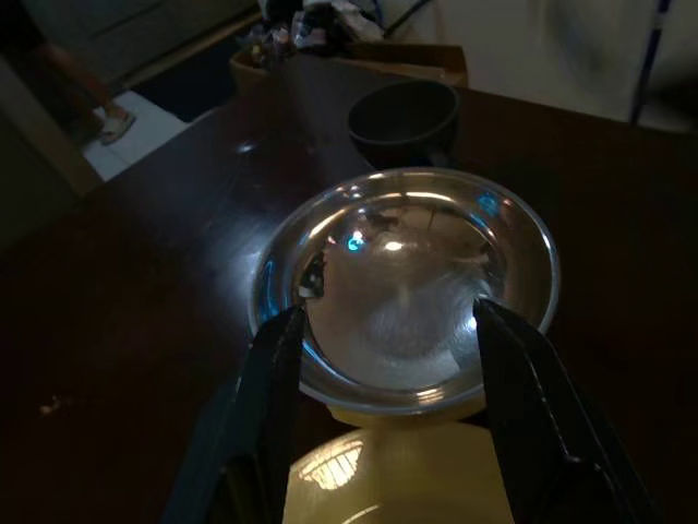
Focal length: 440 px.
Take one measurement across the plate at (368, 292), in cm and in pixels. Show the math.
True size ≈ 15.7 cm
Opposite edges: (254, 292), (557, 292)
Apparent size = 557 - 254 = 303 px
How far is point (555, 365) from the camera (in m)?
0.078
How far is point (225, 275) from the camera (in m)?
0.366
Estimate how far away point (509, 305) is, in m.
0.232
